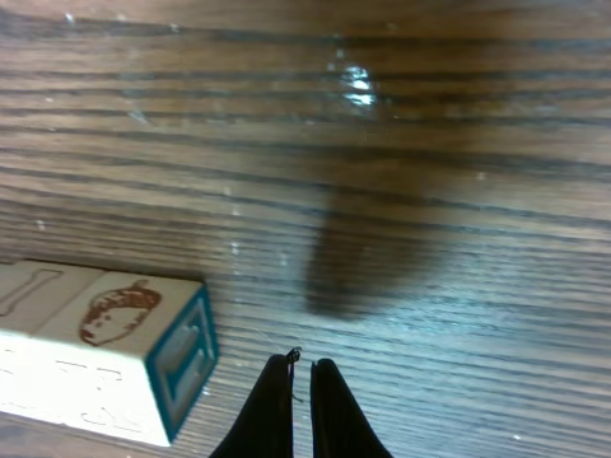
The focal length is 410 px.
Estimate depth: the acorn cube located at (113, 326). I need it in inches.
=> 3.8 inches
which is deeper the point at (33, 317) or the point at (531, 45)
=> The point at (33, 317)
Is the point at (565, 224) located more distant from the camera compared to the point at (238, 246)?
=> No
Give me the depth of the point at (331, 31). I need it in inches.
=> 3.0 inches
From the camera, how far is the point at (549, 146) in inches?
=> 3.0 inches
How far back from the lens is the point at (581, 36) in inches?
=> 2.6 inches
